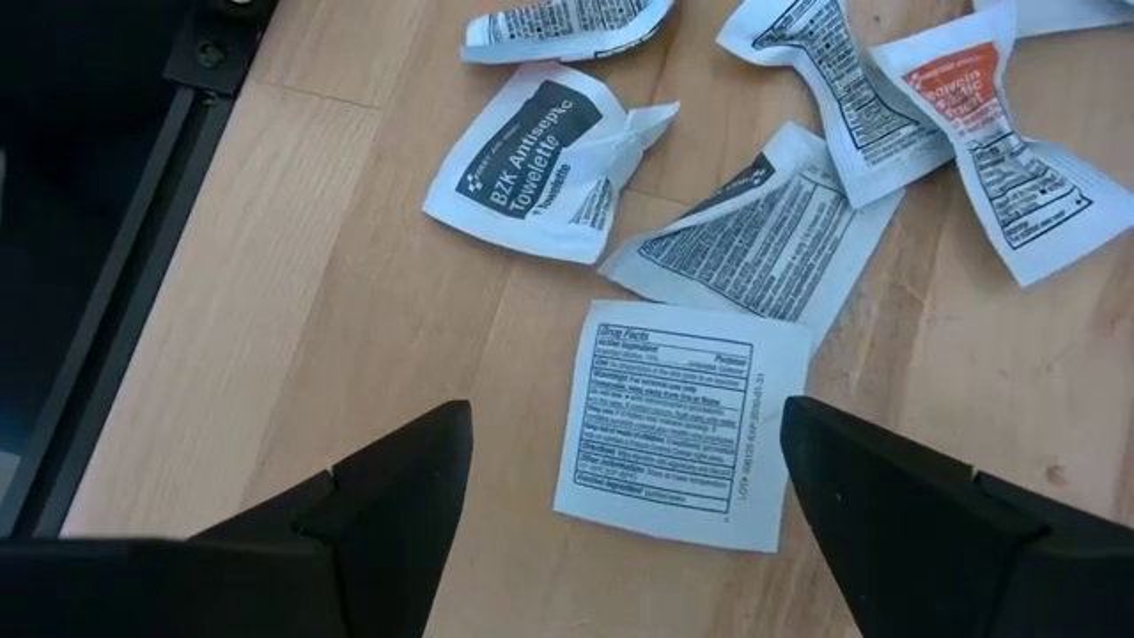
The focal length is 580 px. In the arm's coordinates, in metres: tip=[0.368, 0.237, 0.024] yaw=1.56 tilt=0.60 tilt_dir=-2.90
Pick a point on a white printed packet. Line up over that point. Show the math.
White printed packet: pixel (691, 374)
Going straight down, the gripper lands at: (635, 420)
Offset right in the picture ≈ 0.013 m
Offset up in the picture ≈ 0.010 m
Picture right, in the arm's axes = (cos(yaw), sin(yaw)) = (cos(1.56), sin(1.56)) = (0.011, 1.000)
Picture up, in the arm's axes = (-sin(yaw), cos(yaw)) = (-1.000, 0.011)
Move = offset right * picture right + offset up * picture up = 0.013 * (0.011, 1.000) + 0.010 * (-1.000, 0.011) = (-0.010, 0.013) m
Target = tip + move = (0.368, 0.237) + (-0.010, 0.013) = (0.358, 0.250) m
Length of the move = sqrt((-0.010)^2 + 0.013^2) = 0.016 m
Already lined up (within 0.02 m)? 0.016 < 0.02, so yes
